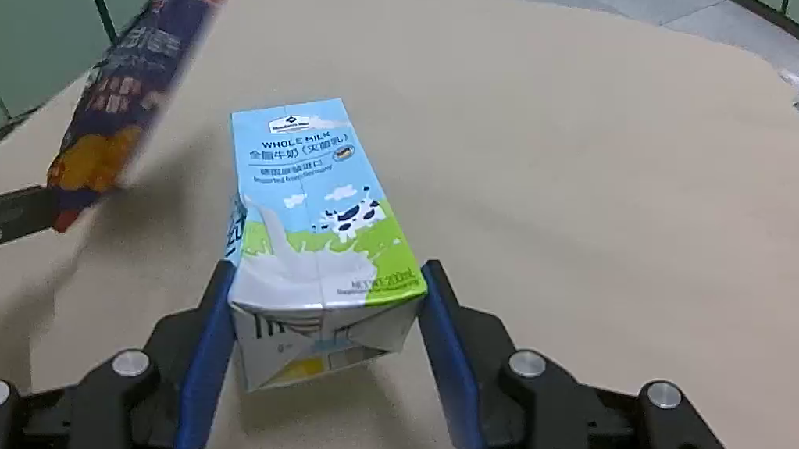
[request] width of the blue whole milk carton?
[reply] approximately 4.6 cm
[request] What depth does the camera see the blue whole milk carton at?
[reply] approximately 10.8 cm
